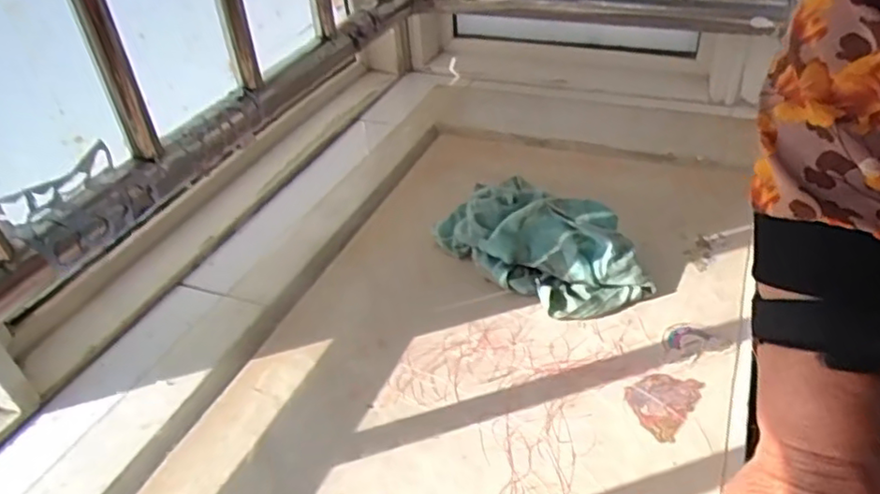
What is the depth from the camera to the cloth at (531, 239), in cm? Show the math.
Edge pixels: (474, 186), (654, 293)
Actual span parallel to the image plane ≈ 17.8 cm
Apparent span = √((654 − 474)² + (293 − 186)²) = 209 px
Focal length ≈ 640 px
Depth = focal length × actual span / apparent span = 640 × 17.8 / 209 = 54.5 cm
